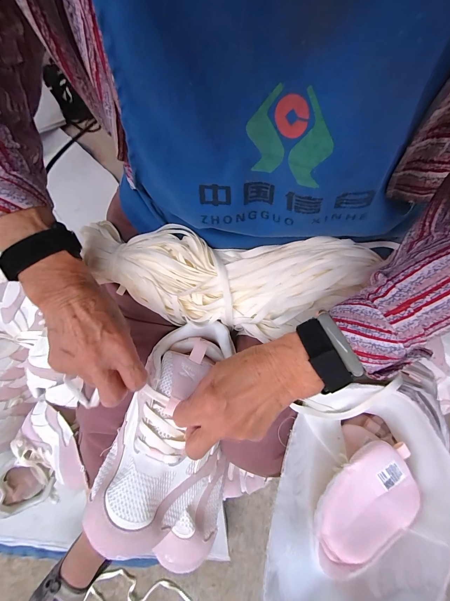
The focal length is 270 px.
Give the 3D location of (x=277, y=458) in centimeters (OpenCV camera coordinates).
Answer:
(5.7, 17.3, 29.0)

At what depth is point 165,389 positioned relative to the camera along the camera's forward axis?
0.29 m

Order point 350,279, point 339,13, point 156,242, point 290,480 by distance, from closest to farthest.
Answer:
point 339,13 < point 290,480 < point 350,279 < point 156,242

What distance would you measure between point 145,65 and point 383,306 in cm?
23.0

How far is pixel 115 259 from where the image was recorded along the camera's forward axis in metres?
0.32

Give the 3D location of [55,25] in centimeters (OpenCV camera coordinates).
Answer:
(-12.0, -19.4, 18.8)

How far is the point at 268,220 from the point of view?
0.25m

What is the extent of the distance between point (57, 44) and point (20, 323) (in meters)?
0.47

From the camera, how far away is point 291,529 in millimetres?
232

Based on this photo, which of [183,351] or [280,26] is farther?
[183,351]

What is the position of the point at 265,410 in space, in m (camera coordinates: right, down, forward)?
(0.035, 0.095, 0.230)

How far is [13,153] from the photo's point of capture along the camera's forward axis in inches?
8.74

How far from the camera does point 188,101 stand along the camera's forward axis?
0.18 meters

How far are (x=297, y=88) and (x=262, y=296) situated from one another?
0.630 ft

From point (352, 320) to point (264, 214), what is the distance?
12.4cm

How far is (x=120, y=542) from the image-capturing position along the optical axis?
245 millimetres

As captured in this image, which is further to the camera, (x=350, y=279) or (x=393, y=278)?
(x=350, y=279)

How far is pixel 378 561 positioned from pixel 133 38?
451 millimetres

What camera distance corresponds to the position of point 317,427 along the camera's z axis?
311mm

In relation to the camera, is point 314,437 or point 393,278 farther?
point 314,437

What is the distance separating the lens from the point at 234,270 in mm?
311

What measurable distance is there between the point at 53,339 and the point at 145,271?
0.397 feet

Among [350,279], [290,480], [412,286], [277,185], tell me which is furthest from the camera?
[350,279]
